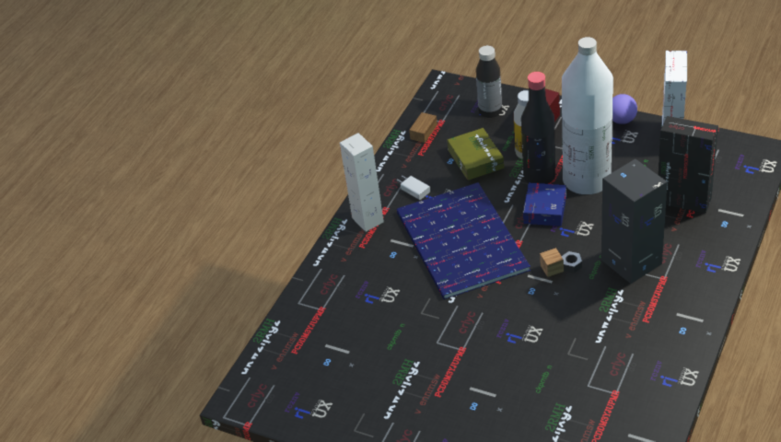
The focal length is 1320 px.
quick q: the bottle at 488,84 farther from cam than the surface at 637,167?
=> Yes
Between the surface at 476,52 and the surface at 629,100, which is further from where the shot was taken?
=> The surface at 476,52
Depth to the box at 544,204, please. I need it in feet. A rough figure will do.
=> Around 8 ft
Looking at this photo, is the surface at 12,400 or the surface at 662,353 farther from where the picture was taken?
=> The surface at 12,400
